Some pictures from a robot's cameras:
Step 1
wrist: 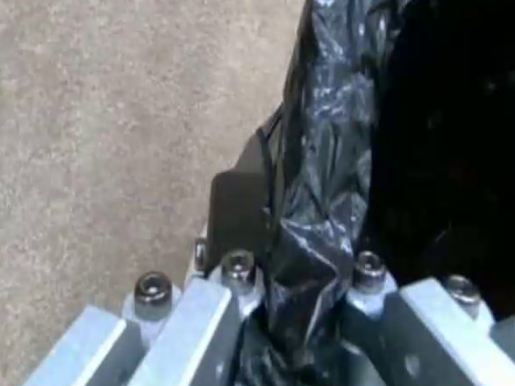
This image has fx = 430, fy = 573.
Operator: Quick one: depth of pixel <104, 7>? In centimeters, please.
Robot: 31.2 centimetres
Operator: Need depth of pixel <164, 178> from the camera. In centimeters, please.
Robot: 31.7 centimetres
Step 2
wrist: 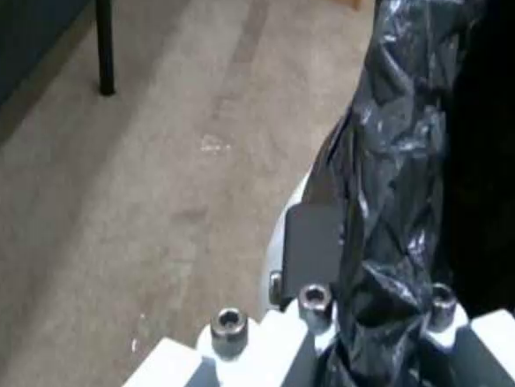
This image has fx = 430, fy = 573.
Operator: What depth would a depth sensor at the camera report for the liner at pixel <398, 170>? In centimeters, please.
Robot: 9.6 centimetres
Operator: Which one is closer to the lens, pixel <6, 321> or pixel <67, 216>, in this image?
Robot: pixel <6, 321>
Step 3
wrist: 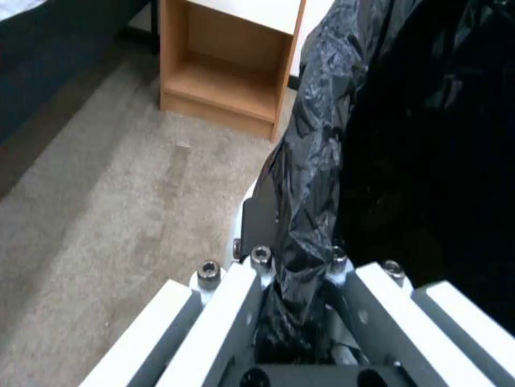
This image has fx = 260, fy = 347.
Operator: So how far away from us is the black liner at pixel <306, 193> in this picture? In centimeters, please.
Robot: 9.4 centimetres
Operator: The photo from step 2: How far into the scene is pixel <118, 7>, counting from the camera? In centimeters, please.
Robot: 101.9 centimetres
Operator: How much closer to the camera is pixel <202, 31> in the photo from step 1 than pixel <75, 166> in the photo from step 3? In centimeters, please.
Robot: 31.3 centimetres
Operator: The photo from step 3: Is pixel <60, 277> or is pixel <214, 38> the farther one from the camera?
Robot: pixel <214, 38>
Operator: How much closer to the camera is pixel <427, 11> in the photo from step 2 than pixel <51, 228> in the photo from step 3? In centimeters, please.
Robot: 42.7 centimetres
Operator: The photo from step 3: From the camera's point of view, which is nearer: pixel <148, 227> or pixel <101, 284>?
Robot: pixel <101, 284>
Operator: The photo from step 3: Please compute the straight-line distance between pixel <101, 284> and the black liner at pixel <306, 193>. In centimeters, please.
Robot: 52.2 centimetres
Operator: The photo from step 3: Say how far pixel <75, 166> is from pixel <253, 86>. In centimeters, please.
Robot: 59.8 centimetres
